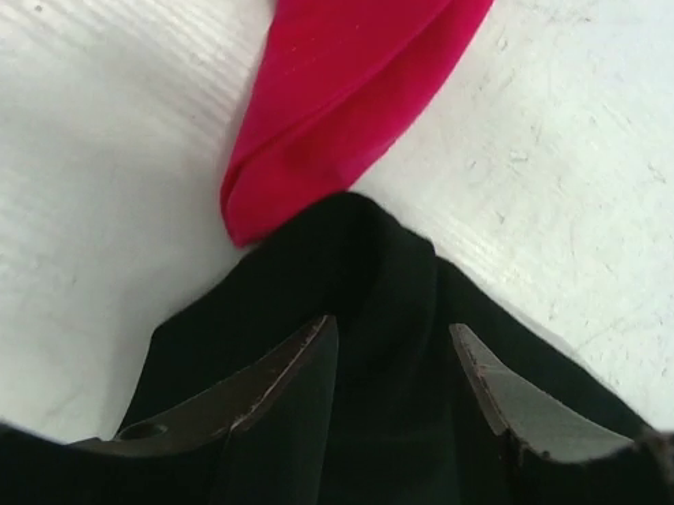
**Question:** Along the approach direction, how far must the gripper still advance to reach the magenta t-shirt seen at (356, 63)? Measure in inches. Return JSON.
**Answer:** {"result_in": 1.9}

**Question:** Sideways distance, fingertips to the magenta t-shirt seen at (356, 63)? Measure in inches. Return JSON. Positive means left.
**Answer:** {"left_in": 0.4}

